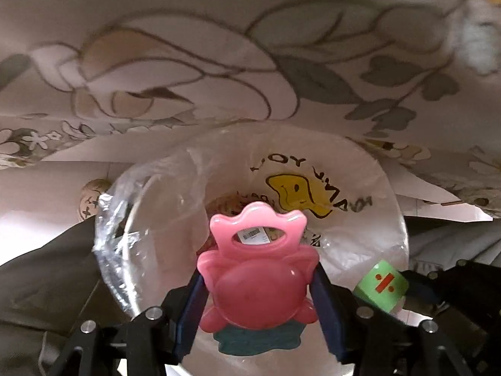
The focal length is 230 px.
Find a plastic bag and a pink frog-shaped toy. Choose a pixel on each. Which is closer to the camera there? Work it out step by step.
Plastic bag: pixel (155, 212), depth ≈ 15.8 cm
Pink frog-shaped toy: pixel (256, 284), depth ≈ 10.1 cm
Comparison: 10.1 < 15.8
Closer: pink frog-shaped toy
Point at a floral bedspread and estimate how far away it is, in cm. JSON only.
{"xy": [393, 66], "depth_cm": 3.8}
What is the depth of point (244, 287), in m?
0.101
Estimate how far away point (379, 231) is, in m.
0.213
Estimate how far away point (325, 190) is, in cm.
25.1
